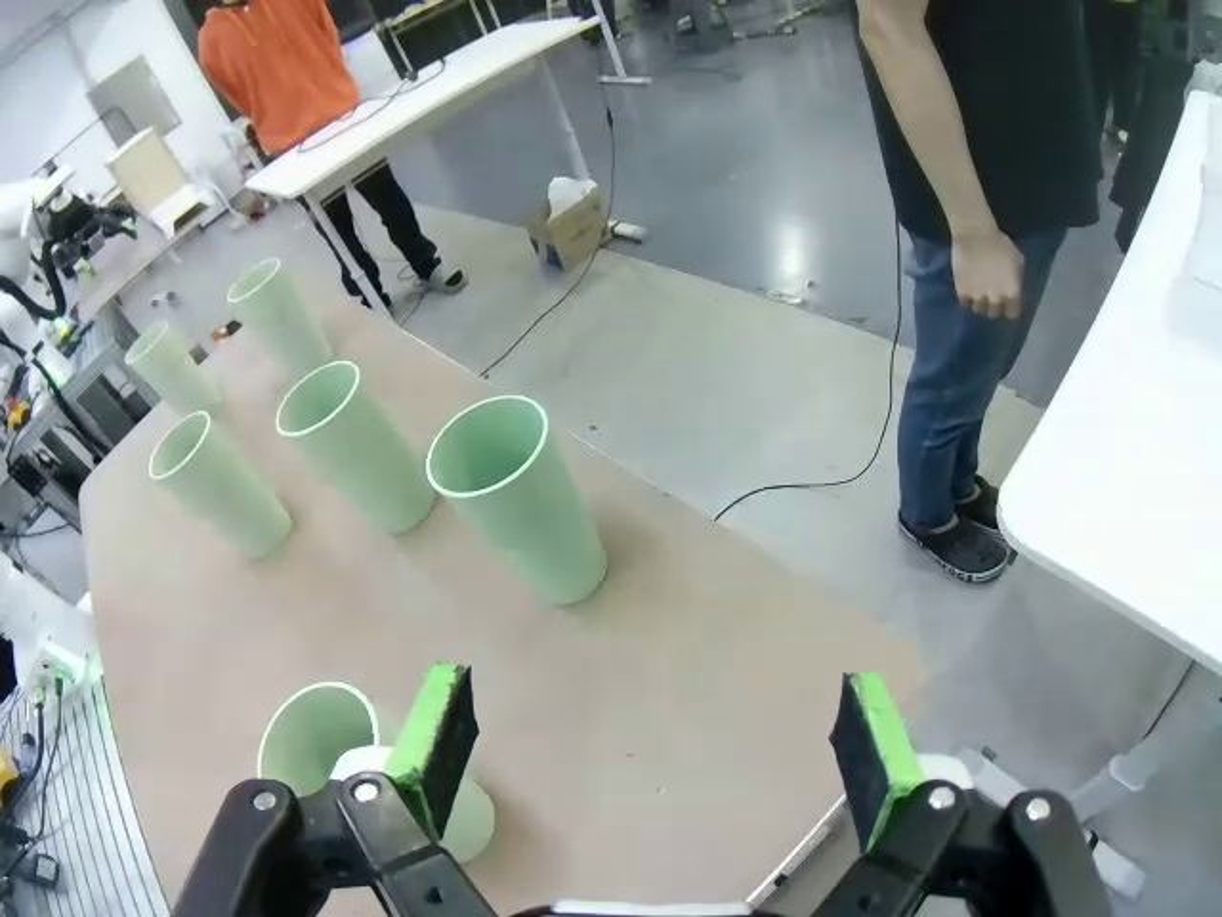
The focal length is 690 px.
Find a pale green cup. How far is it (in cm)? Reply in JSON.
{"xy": [545, 539], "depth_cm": 47.8}
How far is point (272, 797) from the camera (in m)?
0.085
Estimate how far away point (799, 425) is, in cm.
182.7
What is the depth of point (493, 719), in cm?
50.4
